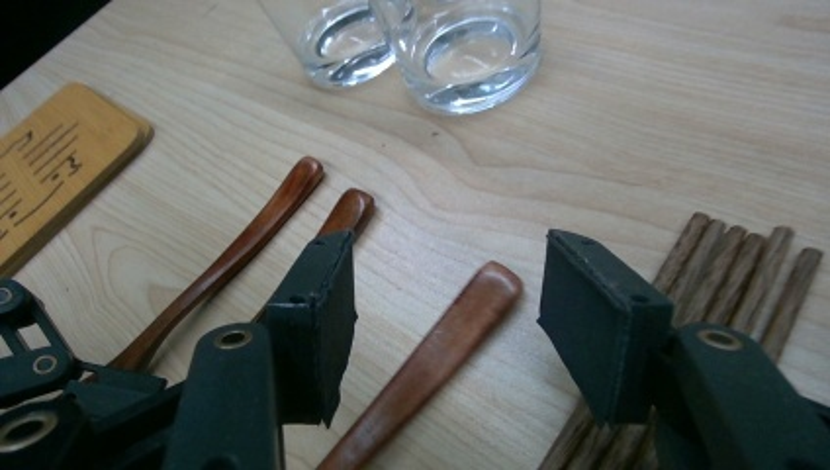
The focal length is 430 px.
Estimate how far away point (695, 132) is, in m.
0.150
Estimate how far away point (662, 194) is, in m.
0.142
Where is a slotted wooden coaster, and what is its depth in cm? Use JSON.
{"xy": [79, 138], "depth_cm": 27.5}
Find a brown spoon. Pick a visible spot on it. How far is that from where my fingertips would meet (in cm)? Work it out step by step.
Where the fingertips would meet: at (447, 259), depth ≈ 11.2 cm
Brown spoon: at (486, 300), depth ≈ 13.9 cm
Forward = object depth - fingertip depth = 13.9 - 11.2 = 2.7 cm
Right of the fingertips ≈ 1.5 cm
Down from the fingertips ≈ 1.5 cm
Total distance = √(forward² + right² + down²) = √(2.7² + 1.5² + 1.5²) = 3.4 cm
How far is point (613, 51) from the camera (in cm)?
18.1
